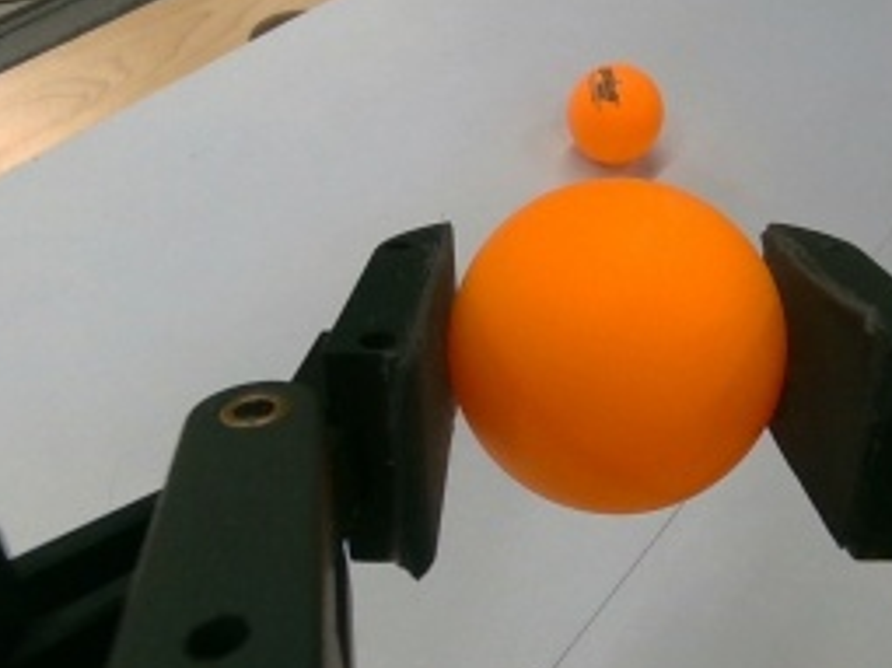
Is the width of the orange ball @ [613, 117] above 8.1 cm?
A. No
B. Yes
A.
